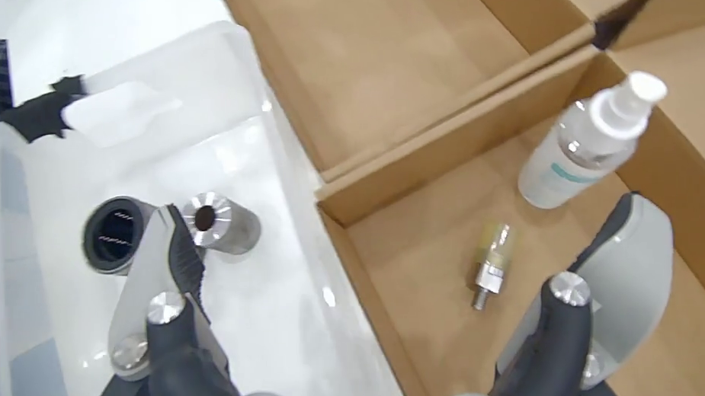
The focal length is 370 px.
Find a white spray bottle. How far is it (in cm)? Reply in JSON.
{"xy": [581, 153], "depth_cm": 18.2}
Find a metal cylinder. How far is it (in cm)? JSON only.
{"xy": [219, 228], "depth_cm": 24.8}
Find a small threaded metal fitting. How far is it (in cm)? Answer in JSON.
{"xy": [491, 266], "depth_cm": 24.4}
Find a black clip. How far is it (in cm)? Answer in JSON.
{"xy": [49, 116], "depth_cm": 25.0}
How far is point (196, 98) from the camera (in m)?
0.288
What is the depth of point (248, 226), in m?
0.275
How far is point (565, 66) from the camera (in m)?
0.231
